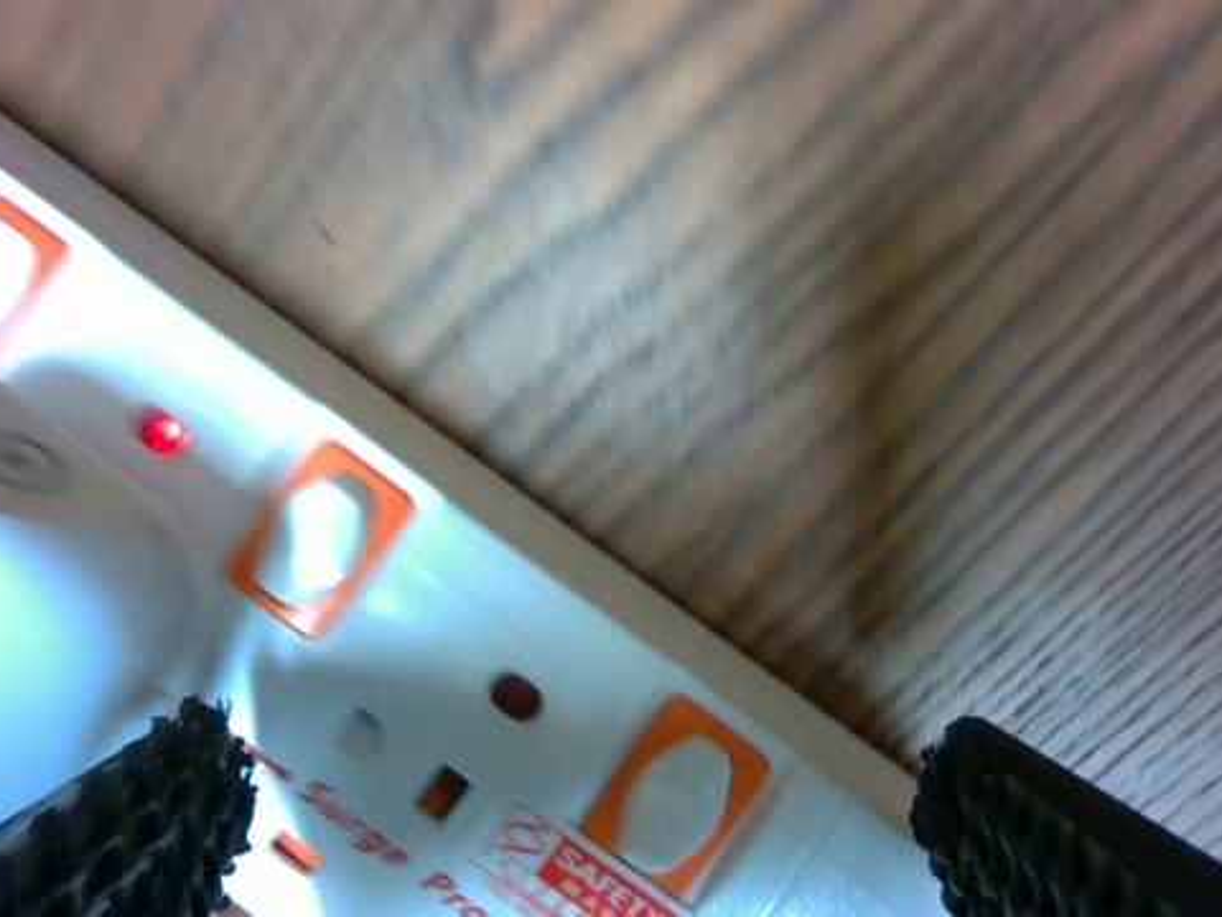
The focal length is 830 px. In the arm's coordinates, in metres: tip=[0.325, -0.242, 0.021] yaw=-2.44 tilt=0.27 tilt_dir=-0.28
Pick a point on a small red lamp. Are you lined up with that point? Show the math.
Small red lamp: at (166, 436)
Spot straight below the gripper: (608, 735)
Error right in the image ≈ -0.055 m
Error up in the image ≈ 0.035 m
Image right, in the arm's axes = (cos(yaw), sin(yaw)) = (cos(-2.44), sin(-2.44)) = (-0.764, -0.645)
Image up, in the arm's axes = (-sin(yaw), cos(yaw)) = (0.645, -0.764)
Move = error right × image right + error up × image up = -0.055 × (-0.764, -0.645) + 0.035 × (0.645, -0.764) = (0.065, 0.009) m
New position = tip + move = (0.325, -0.242) + (0.065, 0.009) = (0.390, -0.233) m
Length of the move = √(0.065² + 0.009²) = 0.066 m
Lined up (within 0.02 m)? 0.066 ≥ 0.02, so no
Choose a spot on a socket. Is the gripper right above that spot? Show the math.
Socket: at (456, 739)
Spot straight below the gripper: (608, 735)
Error right in the image ≈ -0.018 m
Error up in the image ≈ -0.002 m
Image right, in the arm's axes = (cos(yaw), sin(yaw)) = (cos(-2.44), sin(-2.44)) = (-0.764, -0.645)
Image up, in the arm's axes = (-sin(yaw), cos(yaw)) = (0.645, -0.764)
Move = error right × image right + error up × image up = -0.018 × (-0.764, -0.645) + (-0.002) × (0.645, -0.764) = (0.012, 0.013) m
New position = tip + move = (0.325, -0.242) + (0.012, 0.013) = (0.337, -0.229) m
Length of the move = √(0.012² + 0.013²) = 0.018 m
Lined up (within 0.02 m)? 0.018 < 0.02, so yes
